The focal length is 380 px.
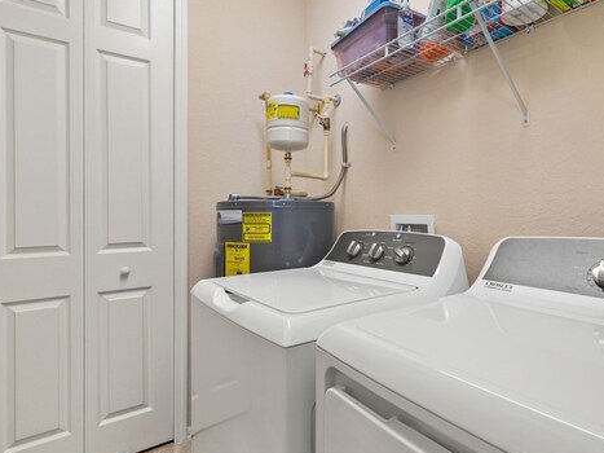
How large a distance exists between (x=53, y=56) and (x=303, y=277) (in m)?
1.31

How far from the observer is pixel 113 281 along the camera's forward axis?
1703 millimetres

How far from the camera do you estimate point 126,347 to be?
5.69ft

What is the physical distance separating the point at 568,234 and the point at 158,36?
1807 mm

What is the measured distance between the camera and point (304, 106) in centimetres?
174

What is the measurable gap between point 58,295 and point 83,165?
524 mm

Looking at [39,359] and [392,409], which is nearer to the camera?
[392,409]

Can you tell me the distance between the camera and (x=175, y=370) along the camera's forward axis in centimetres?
183

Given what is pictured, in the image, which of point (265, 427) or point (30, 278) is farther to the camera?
point (30, 278)

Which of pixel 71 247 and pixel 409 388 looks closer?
pixel 409 388

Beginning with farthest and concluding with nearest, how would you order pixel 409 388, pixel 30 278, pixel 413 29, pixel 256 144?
1. pixel 256 144
2. pixel 30 278
3. pixel 413 29
4. pixel 409 388

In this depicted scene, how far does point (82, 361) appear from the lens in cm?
165

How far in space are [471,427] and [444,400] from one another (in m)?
0.04

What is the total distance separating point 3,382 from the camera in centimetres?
154

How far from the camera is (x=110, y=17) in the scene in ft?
5.60

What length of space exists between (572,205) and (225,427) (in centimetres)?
108

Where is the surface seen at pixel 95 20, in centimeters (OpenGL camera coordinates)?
(-83, 84, -168)

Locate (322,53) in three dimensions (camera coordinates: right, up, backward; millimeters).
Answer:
(119, 910, -2023)

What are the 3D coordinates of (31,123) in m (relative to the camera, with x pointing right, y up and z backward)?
(-1.00, 0.39, -1.57)

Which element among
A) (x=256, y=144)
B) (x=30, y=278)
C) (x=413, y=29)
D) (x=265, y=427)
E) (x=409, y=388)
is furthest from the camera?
(x=256, y=144)

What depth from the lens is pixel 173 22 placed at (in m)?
1.82

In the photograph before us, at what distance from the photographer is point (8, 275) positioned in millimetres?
1536

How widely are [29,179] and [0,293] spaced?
1.41 ft
